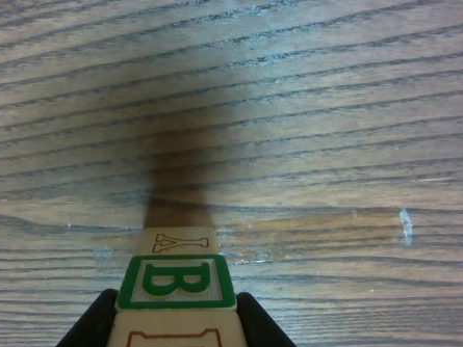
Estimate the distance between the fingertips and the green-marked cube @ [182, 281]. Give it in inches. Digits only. 0.4
